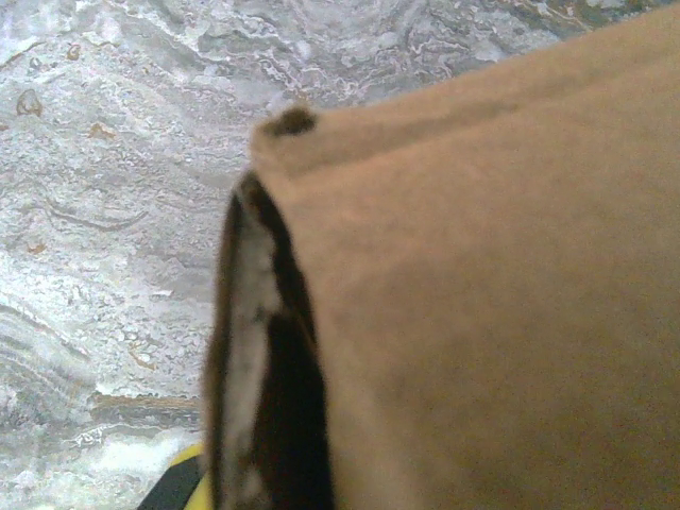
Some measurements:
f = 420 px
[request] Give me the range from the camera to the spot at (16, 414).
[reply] About 18.2 centimetres
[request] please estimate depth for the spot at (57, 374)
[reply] About 18.3 centimetres
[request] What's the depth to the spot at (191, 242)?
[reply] About 18.8 centimetres
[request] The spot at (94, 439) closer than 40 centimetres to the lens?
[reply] Yes
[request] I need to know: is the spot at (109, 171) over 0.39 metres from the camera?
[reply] No
